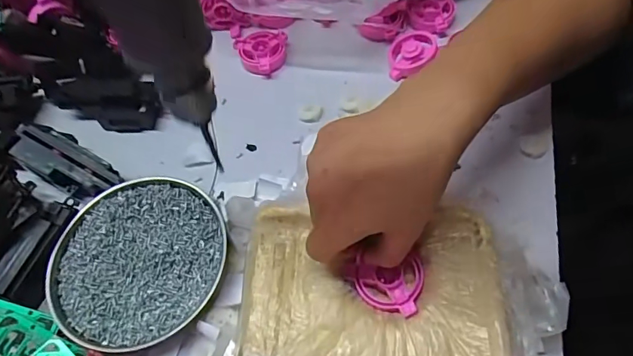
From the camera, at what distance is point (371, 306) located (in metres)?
0.309

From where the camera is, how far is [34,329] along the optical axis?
0.313 metres

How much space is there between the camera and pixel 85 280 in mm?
341

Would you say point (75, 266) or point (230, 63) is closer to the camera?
point (75, 266)

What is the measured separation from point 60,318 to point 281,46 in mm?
310

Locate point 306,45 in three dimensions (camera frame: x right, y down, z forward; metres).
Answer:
(-0.011, -0.137, 0.461)

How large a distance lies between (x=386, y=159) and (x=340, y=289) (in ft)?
0.366

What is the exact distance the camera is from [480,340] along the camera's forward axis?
28.0cm

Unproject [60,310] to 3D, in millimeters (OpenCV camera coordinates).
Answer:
(-188, 98, 326)

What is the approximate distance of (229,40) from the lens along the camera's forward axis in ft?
1.576

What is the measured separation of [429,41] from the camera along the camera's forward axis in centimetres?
45.0

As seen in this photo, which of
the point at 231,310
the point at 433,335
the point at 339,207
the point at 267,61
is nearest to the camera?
the point at 339,207

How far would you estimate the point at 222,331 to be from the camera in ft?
1.021

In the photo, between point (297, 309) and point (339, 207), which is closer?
point (339, 207)

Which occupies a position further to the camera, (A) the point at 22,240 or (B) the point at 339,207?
(A) the point at 22,240

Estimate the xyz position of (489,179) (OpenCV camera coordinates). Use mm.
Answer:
(146, 1, 374)

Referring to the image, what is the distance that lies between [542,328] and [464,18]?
12.86 inches

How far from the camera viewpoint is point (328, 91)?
43.6cm

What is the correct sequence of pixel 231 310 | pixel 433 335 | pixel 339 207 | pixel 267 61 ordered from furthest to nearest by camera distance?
pixel 267 61 → pixel 231 310 → pixel 433 335 → pixel 339 207

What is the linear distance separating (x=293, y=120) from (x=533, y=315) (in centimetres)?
25.4

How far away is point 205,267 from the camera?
1.133 ft

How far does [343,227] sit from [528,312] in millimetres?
136

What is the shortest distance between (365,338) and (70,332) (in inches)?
8.22
